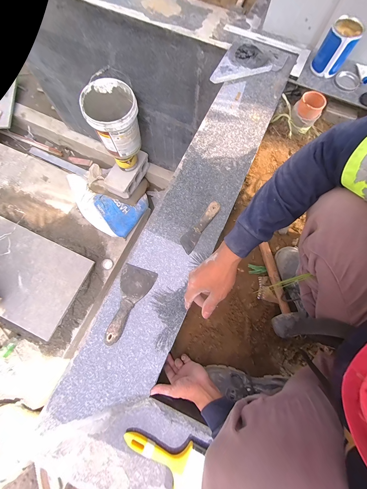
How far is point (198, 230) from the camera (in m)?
0.554
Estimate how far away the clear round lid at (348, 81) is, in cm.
72.9
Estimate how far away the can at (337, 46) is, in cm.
68.9
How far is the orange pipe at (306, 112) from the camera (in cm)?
71.0
